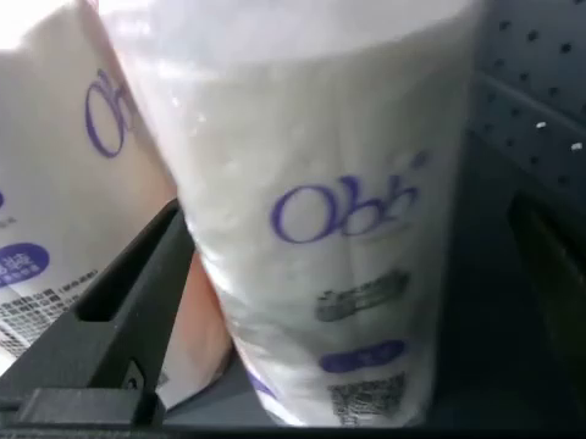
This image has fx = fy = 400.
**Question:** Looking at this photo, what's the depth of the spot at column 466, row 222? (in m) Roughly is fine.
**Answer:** The camera is 0.24 m from the spot at column 466, row 222.

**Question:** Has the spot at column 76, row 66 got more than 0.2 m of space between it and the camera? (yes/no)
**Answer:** no

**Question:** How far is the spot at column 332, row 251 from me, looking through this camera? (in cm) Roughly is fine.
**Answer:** The spot at column 332, row 251 sits about 8 cm away.

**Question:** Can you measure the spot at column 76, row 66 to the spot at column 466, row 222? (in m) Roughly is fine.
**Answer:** My estimate is 0.21 m.

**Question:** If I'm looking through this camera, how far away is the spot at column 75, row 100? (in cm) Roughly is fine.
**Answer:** It's about 11 cm away.

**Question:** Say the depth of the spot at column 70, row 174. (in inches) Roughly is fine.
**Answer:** Its depth is about 4 in.

